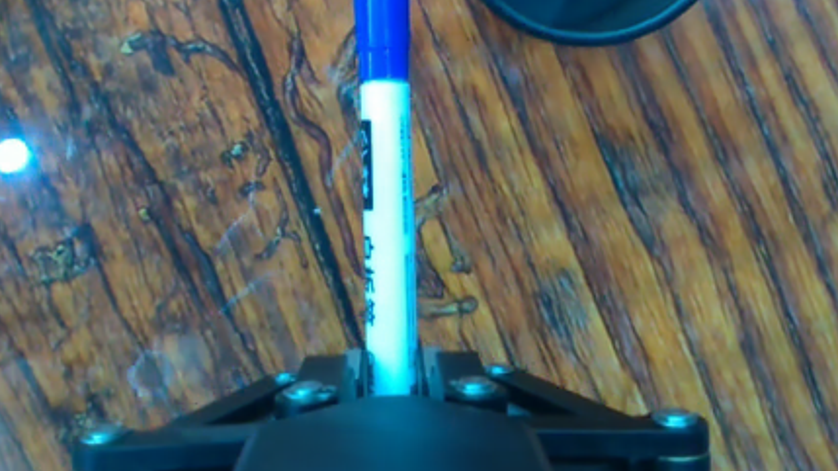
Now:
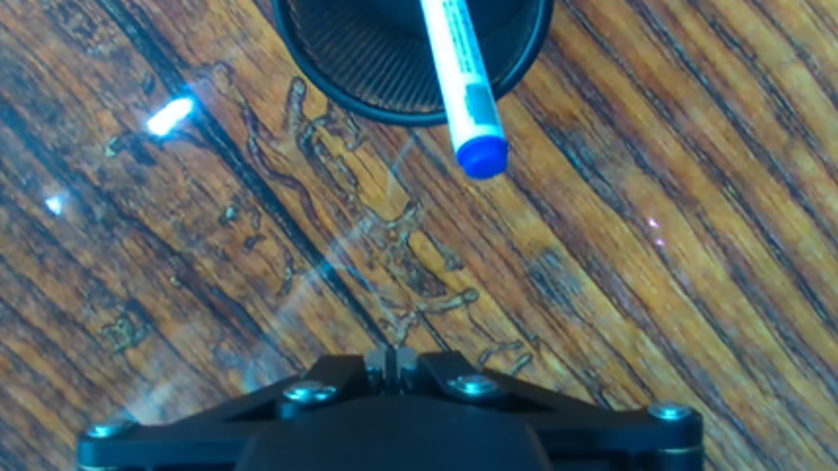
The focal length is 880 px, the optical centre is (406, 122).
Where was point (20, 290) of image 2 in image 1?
out of view
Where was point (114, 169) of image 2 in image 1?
[124, 68]
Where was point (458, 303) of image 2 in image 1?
[452, 311]
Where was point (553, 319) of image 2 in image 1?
[548, 351]
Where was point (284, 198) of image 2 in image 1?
[302, 148]
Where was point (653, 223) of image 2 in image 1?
[678, 268]
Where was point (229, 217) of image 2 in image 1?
[234, 155]
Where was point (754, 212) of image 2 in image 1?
[780, 278]
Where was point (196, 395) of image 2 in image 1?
[116, 357]
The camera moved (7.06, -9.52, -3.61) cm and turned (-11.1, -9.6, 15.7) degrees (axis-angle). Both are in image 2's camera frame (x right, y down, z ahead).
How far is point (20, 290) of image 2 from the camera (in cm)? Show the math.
Match in image 1: out of view, so can't triangulate
Depth ≈ 45.9 cm
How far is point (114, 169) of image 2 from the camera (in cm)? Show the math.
Match in image 1: (124, 68)
Lens distortion: small
Corrected for the turn = (124, 68) rotated by (11.1, 9.6, -15.7) degrees = (247, -42)
Parallax in y = -42 − 169 = -211 px
Pixels from centre = -42 − 122 = -164 px
Depth = (focal length × move down − pixels from centre × move ahead) / parallax = (880 × (-9.52) − (-164) × (-3.61)) / (-211) = (-8377.6 − 592.04) / (-211) = -8969.64 / (-211) = 42.5 cm
